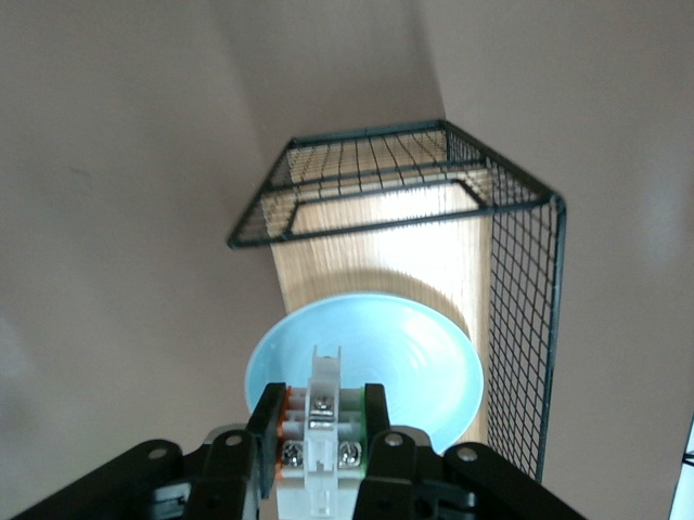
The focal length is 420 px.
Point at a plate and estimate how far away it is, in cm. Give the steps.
Pixel: (398, 343)
Endpoints: (262, 339), (482, 388)
Span in the image = sqrt((482 - 262)^2 + (388 - 339)^2) = 225 px
Actual span: about 17.1 cm
Distance = focal length * actual span / span in the image = 420 * 17.1 / 225 = 31.9 cm
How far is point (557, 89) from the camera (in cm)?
39.7
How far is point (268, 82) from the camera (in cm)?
39.4
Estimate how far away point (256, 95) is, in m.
0.40
